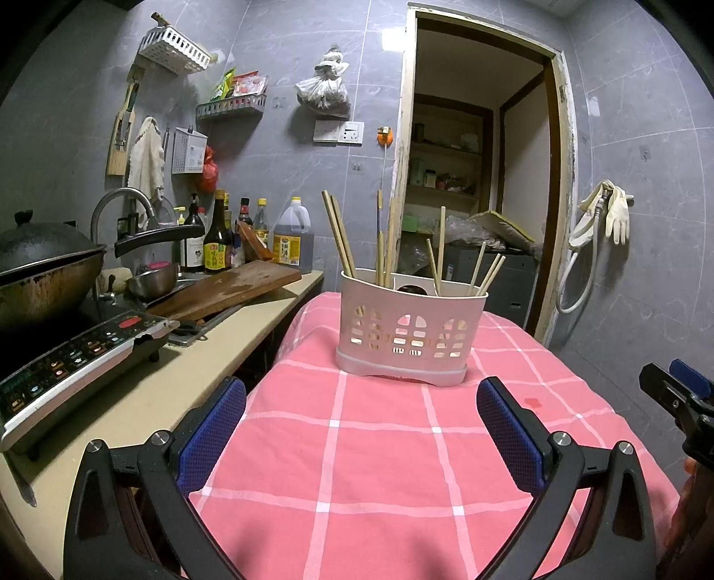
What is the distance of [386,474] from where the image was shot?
0.198 m

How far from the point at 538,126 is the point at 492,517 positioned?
1874 millimetres

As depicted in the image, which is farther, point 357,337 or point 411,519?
point 357,337

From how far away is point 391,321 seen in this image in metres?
0.324

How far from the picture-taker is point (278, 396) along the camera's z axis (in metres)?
0.290

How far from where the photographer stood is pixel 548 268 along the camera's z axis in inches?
38.22

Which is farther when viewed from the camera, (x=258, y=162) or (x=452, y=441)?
(x=258, y=162)

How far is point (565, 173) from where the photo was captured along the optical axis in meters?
0.800

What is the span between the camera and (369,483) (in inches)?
7.34

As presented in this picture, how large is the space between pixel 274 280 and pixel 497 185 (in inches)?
79.69

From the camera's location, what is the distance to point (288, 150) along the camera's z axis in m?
0.853

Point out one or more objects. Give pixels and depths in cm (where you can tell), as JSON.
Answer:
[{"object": "white slotted utensil holder", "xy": [408, 333], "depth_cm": 32.5}, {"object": "pink checked tablecloth", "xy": [379, 451], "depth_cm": 22.6}, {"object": "counter", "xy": [147, 393], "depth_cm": 23.4}, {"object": "wok", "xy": [46, 277]}, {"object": "induction cooker", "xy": [76, 357]}]

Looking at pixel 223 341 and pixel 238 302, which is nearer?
pixel 223 341

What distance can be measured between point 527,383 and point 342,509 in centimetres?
34.0

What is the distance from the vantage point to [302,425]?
0.250m

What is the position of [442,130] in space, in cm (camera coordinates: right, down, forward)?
(70.4, -143.6, 191.1)

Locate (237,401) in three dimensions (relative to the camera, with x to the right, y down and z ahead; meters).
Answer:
(-0.049, 0.041, 0.098)

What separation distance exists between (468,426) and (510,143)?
6.977 feet
